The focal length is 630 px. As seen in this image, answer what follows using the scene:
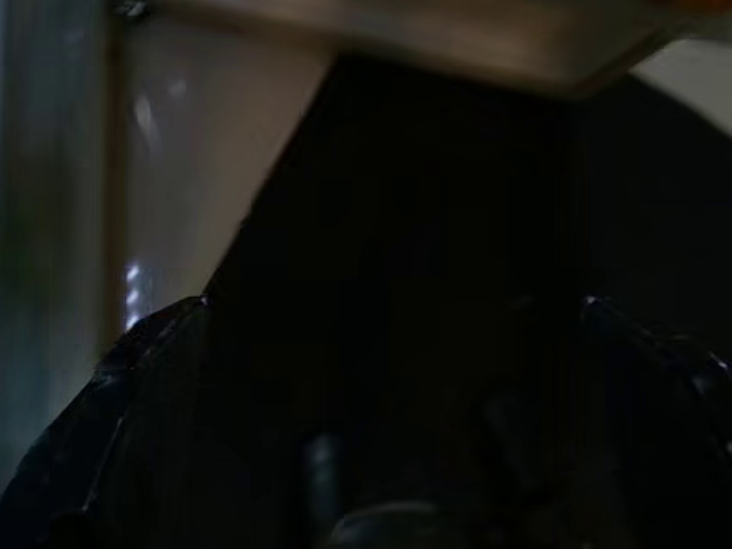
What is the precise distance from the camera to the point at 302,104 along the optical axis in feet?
2.283

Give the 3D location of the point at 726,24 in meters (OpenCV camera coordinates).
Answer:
(0.249, -0.173, 0.426)

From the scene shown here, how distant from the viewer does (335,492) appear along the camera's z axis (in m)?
0.617

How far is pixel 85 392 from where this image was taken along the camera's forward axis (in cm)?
8.4

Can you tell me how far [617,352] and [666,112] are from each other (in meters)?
0.822

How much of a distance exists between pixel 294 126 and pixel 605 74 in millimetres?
360

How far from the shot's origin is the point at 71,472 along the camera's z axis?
6.9 centimetres

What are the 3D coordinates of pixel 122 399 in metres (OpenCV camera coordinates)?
(-0.030, 0.016, 0.078)

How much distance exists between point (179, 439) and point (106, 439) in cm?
2.4

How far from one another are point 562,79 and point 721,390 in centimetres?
72.3

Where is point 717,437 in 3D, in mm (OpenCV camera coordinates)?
(40, 19, 73)

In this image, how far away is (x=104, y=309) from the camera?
582mm

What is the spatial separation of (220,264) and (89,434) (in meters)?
0.584

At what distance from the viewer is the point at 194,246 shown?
641 mm

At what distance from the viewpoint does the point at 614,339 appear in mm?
100

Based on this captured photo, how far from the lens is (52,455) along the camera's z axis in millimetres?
72

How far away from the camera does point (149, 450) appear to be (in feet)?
0.267

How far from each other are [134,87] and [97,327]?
0.260m
